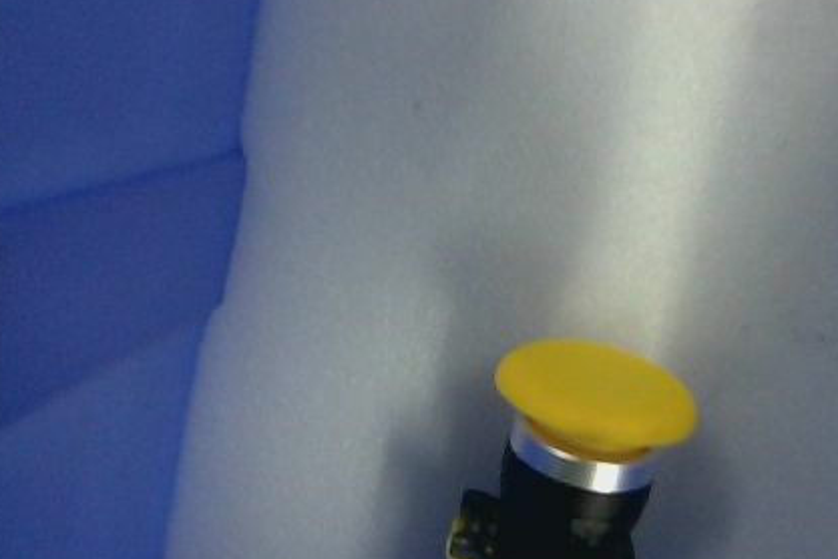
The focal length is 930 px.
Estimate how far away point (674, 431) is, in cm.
18.9
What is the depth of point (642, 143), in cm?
20.0
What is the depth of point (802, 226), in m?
0.202
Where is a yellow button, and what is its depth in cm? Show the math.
Pixel: (605, 403)
Endpoints: (497, 368), (690, 432)
Apparent size = √((690 − 497)² + (432 − 368)²) = 203 px
True size ≈ 4.2 cm
Depth = focal length × true size / apparent size = 930 × 4.2 / 203 = 19.2 cm
